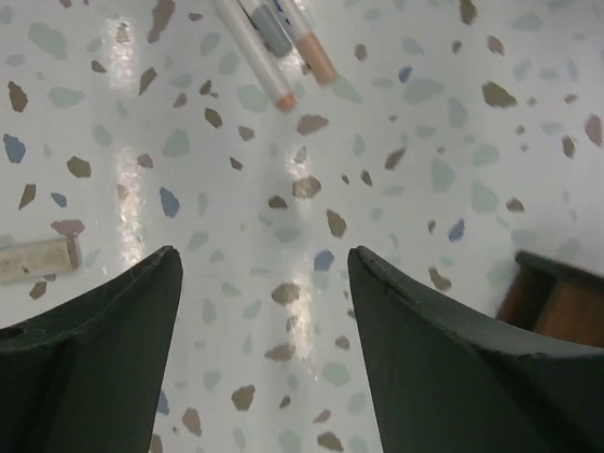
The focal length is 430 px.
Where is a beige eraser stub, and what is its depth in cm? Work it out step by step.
Pixel: (8, 263)
Opposite edges: (27, 245), (31, 277)
Apparent span = sqrt((31 - 27)**2 + (277 - 245)**2) = 32 px
Physical span ~ 2.0 cm
Depth = focal length * physical span / apparent span = 430 * 2.0 / 32 = 26.9 cm
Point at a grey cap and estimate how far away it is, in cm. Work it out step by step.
Pixel: (262, 17)
Opposite edges: (257, 9), (286, 54)
Apparent span = sqrt((286 - 257)**2 + (54 - 9)**2) = 54 px
Physical span ~ 3.3 cm
Depth = focal length * physical span / apparent span = 430 * 3.3 / 54 = 26.3 cm
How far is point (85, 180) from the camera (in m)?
0.27
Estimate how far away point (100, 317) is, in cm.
8.6
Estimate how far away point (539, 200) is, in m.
0.28
